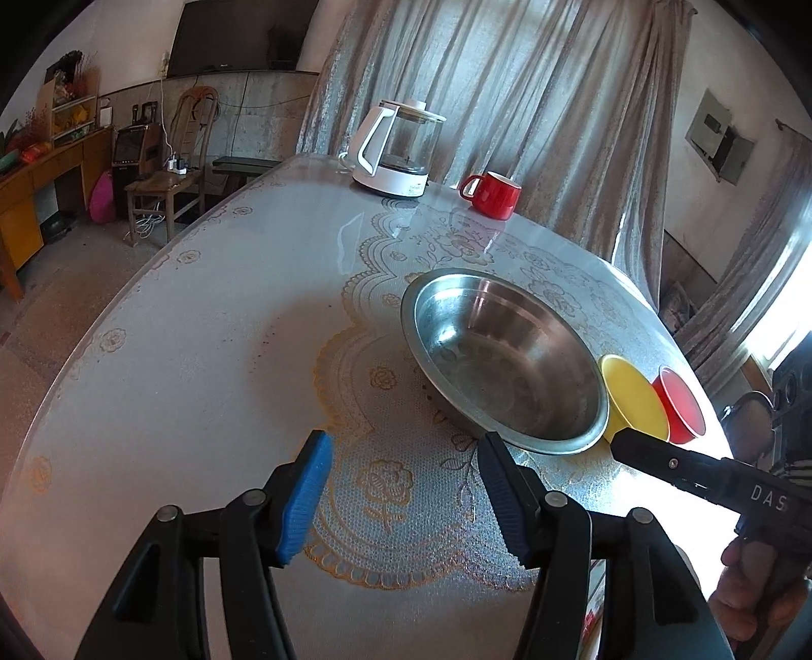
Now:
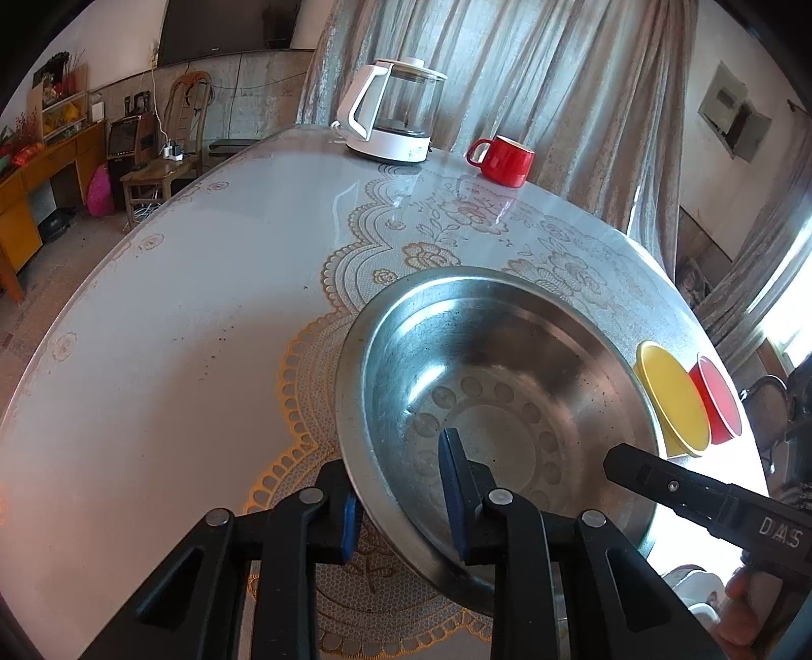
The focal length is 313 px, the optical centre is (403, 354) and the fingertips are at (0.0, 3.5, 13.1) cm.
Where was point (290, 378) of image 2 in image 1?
[322, 375]
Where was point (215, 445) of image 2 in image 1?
[265, 423]
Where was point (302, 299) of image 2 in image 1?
[328, 315]
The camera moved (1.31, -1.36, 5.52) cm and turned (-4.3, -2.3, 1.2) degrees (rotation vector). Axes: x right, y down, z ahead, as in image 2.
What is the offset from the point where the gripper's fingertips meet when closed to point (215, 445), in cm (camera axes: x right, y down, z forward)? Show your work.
Match in image 1: (265, 423)
Lens distortion: too large to triangulate
Depth ≈ 12.3 cm
Right of the camera ≈ -8.9 cm
Down from the camera ≈ 4.3 cm
From the fingertips = (right, down, depth) − fingertips = (-8.9, 4.3, 12.3) − (0.0, 3.5, 13.1) = (-8.9, 0.8, -0.8) cm
If I closed now, would that point be between the fingertips? no
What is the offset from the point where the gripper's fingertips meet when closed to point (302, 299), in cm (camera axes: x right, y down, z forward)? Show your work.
Match in image 1: (328, 315)
Lens distortion: too large to triangulate
Depth ≈ 19.5 cm
Right of the camera ≈ -6.7 cm
Down from the camera ≈ -3.6 cm
From the fingertips = (right, down, depth) − fingertips = (-6.7, -3.6, 19.5) − (0.0, 3.5, 13.1) = (-6.7, -7.1, 6.4) cm
If I closed now, would that point be between the fingertips? no
